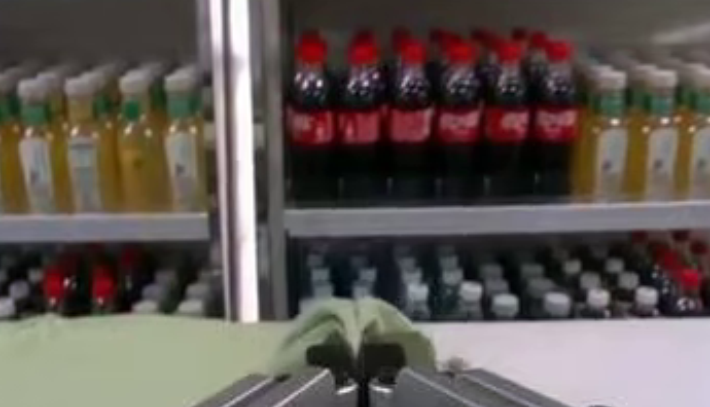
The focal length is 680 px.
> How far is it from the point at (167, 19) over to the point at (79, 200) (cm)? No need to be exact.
Around 44 cm
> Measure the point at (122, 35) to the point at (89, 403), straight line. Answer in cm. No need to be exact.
Around 103 cm
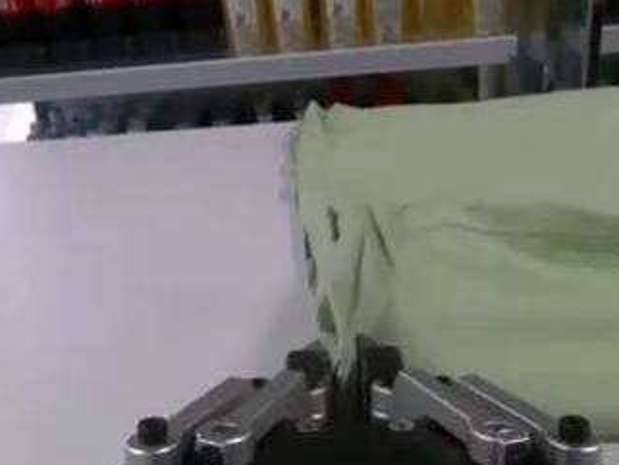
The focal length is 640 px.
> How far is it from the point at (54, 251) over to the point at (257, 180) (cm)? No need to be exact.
Around 12 cm
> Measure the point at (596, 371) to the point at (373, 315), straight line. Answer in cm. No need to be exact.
Around 9 cm
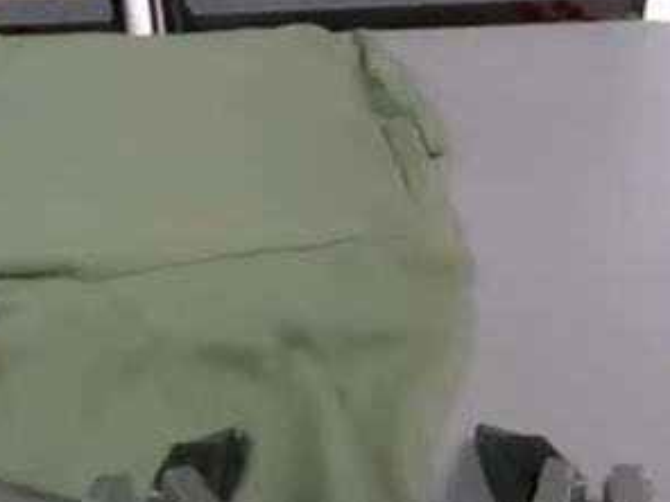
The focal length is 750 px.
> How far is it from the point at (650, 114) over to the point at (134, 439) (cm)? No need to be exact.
Around 38 cm
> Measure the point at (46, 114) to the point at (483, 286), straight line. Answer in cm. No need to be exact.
Around 30 cm
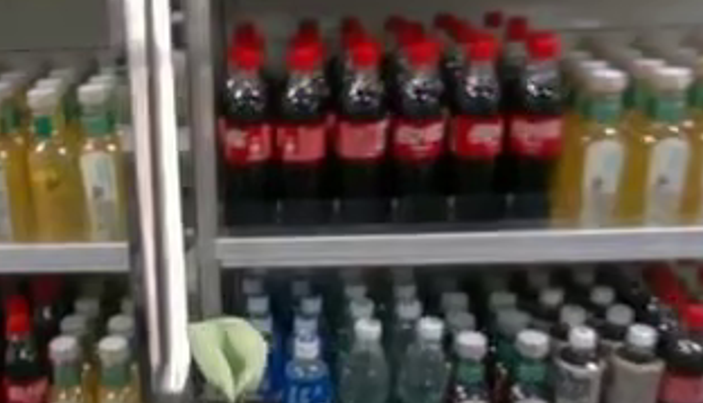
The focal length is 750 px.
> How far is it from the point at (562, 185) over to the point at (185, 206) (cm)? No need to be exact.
Around 47 cm
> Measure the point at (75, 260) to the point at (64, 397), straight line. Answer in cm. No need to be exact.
Around 21 cm
